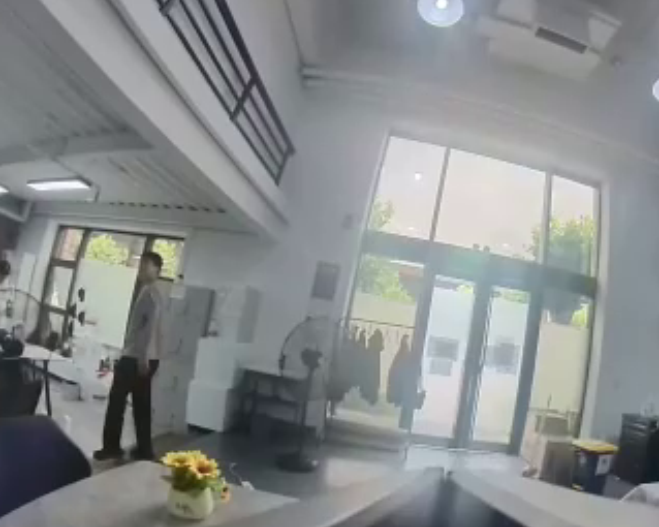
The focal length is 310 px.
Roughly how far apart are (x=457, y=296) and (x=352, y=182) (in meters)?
2.140

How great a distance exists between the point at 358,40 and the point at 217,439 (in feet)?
18.651

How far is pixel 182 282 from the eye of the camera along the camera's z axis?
4.163m

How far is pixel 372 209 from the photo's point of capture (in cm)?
449.9

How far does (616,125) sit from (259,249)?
5709mm

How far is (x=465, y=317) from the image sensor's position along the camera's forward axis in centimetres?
387.1

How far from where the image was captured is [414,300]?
4065 millimetres

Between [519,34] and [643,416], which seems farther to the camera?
[519,34]

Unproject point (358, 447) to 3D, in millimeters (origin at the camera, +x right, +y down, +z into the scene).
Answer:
(235, 2207, 3403)

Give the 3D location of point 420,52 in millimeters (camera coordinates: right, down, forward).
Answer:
(1152, -3295, 4359)

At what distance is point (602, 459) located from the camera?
6.270ft

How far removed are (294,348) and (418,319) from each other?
164.2 centimetres

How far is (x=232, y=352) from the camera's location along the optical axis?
3.600 metres

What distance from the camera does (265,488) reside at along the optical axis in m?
2.198

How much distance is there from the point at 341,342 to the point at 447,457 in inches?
77.08

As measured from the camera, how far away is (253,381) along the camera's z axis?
3.824 m

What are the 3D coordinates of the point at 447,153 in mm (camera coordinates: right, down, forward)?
(1715, -1760, 4569)

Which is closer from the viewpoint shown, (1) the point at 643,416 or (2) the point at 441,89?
(1) the point at 643,416

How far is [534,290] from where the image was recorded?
375.3 cm

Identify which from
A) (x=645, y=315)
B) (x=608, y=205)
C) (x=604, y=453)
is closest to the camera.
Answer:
(x=604, y=453)

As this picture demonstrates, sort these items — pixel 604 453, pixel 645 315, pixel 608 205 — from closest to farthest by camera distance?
1. pixel 604 453
2. pixel 645 315
3. pixel 608 205

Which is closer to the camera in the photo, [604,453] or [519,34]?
[604,453]

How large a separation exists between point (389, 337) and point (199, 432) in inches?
100.67
